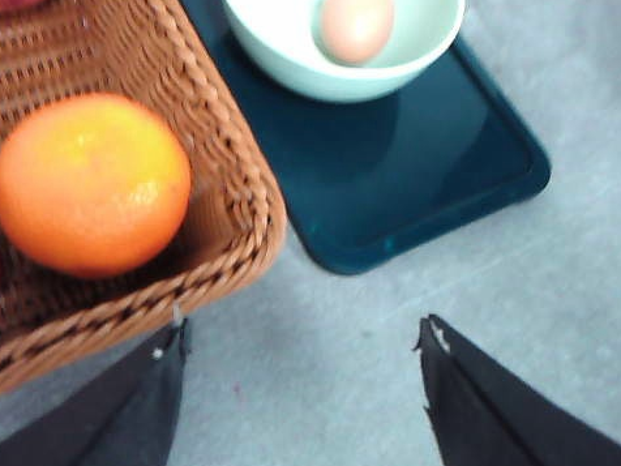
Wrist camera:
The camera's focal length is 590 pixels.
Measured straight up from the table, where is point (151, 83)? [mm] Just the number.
38
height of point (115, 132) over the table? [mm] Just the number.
75
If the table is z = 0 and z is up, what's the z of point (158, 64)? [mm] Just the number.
48
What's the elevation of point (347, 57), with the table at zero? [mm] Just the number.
18
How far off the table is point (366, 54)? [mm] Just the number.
23
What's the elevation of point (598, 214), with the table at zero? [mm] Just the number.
0
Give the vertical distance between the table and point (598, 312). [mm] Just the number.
0
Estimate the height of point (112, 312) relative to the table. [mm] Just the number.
68
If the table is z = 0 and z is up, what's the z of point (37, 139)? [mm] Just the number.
70
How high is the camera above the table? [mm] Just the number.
285
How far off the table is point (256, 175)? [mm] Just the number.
65
